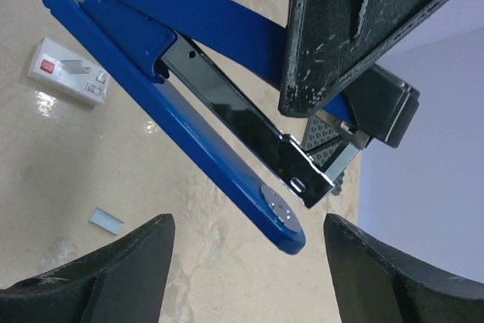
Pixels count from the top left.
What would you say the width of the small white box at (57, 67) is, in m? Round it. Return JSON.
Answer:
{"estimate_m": 0.03}
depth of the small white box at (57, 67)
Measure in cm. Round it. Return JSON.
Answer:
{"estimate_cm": 25}
